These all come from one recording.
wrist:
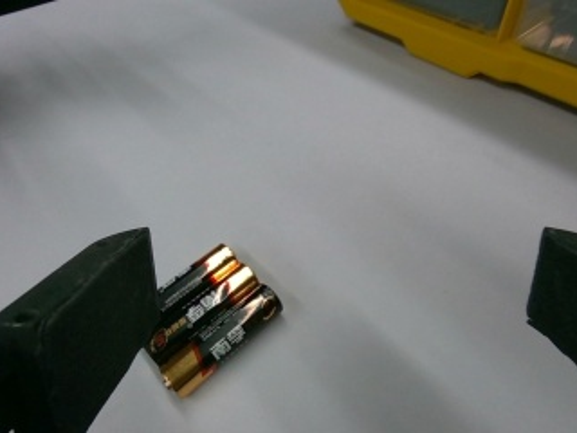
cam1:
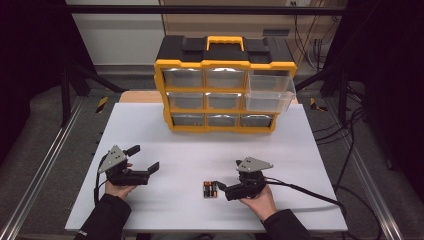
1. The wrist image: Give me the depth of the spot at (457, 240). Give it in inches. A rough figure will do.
7 inches
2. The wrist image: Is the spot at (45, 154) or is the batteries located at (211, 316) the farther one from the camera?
The spot at (45, 154)
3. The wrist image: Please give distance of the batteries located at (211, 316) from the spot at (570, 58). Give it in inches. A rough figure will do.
9 inches
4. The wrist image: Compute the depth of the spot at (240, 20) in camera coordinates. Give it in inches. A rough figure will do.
14 inches
